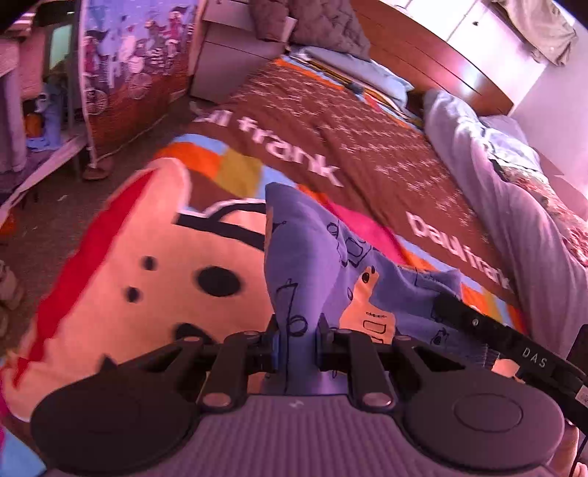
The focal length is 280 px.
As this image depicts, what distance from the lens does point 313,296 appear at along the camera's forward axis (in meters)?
0.13

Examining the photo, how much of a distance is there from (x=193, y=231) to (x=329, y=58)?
4.018 feet

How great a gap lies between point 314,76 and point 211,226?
3.184 ft

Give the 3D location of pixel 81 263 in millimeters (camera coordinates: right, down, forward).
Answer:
(-191, 9, 190)

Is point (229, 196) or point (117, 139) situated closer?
point (229, 196)

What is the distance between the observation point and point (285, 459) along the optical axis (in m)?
0.04

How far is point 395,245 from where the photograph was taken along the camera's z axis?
1.467ft

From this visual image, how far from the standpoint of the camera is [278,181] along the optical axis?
0.40 metres

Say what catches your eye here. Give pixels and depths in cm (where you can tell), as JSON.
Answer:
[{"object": "pants", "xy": [312, 257], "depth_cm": 13.8}, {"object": "wooden headboard", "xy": [422, 47], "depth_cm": 118.7}, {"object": "pale blanket", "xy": [496, 176], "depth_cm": 77.0}, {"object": "carpeted floor", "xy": [55, 227]}]

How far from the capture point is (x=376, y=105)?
3.473ft

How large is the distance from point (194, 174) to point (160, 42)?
0.68 m

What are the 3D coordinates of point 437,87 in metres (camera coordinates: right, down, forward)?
(0.904, -1.055, 1.336)

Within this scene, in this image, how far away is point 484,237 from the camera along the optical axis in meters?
0.69

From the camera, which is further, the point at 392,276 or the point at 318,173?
the point at 318,173

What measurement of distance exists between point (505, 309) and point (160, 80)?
47.67 inches

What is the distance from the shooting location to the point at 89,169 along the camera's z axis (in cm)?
69.5

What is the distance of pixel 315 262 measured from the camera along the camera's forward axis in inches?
5.39

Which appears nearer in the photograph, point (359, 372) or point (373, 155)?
point (359, 372)
